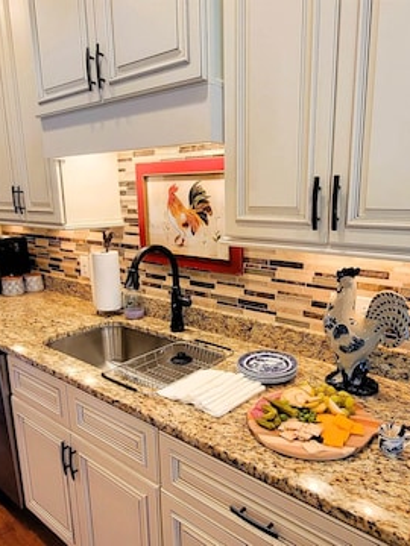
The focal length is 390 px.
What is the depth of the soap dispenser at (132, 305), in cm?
191.1
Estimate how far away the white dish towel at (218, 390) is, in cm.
118.0
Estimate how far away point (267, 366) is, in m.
1.317
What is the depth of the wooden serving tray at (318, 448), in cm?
91.6
